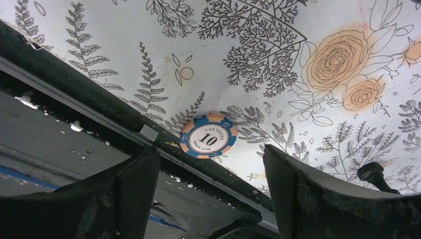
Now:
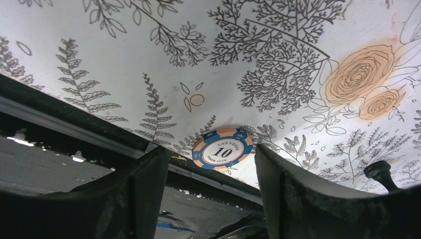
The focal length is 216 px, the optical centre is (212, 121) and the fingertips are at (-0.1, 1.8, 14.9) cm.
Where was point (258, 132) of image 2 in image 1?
[246, 115]
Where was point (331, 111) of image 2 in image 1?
[315, 98]
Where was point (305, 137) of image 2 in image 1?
[292, 125]
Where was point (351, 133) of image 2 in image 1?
[338, 125]
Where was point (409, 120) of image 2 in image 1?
[394, 115]
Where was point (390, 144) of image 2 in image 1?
[380, 143]
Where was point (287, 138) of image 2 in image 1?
[274, 125]
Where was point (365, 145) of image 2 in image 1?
[354, 141]
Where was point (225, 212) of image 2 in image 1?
[217, 210]
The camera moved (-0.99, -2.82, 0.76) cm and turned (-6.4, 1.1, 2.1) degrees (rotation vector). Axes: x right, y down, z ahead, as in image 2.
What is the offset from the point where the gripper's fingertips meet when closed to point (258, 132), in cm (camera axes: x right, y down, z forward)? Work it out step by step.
Same point in image 1: (246, 115)
Lens distortion: small
Without the rotation = (246, 115) rotated by (6.4, -1.1, -2.1) degrees = (241, 90)
Parallax in y = 90 - 132 = -42 px
Pixels from centre = 90 - 121 = -31 px
Depth = (focal length × move down - pixels from centre × move ahead) / parallax = (216 × (-2.82) - (-31) × 0.76) / (-42) = (-609.12 - (-23.56)) / (-42) = -585.56 / (-42) = 13.9 cm
Right of the camera = (x - centre x) × depth / focal length = (258 - 212) × 13.9 / 216 = 3.0 cm
Down from the camera = (y - centre y) × depth / focal length = (132 - 121) × 13.9 / 216 = 0.7 cm
From the fingertips = (right, down, depth) - fingertips = (3.0, 0.7, 13.9) - (-0.1, 1.8, 14.9) = (3.1, -1.1, -1.0) cm
Would the fingertips close on that exact spot? maybe
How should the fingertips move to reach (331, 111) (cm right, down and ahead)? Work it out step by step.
Same point in image 1: (315, 98)
Lens distortion: small
Without the rotation = (315, 98) rotated by (6.4, -1.1, -2.1) degrees = (311, 70)
Parallax in y = 70 - 111 = -41 px
Pixels from centre = 70 - 121 = -51 px
Depth = (focal length × move down - pixels from centre × move ahead) / parallax = (216 × (-2.82) - (-51) × 0.76) / (-41) = (-609.12 - (-38.76)) / (-41) = -570.36 / (-41) = 13.9 cm
Right of the camera = (x - centre x) × depth / focal length = (331 - 212) × 13.9 / 216 = 7.7 cm
Down from the camera = (y - centre y) × depth / focal length = (111 - 121) × 13.9 / 216 = -0.6 cm
From the fingertips = (right, down, depth) - fingertips = (7.7, -0.6, 13.9) - (-0.1, 1.8, 14.9) = (7.8, -2.4, -1.0) cm
Would the fingertips close on that exact spot? no
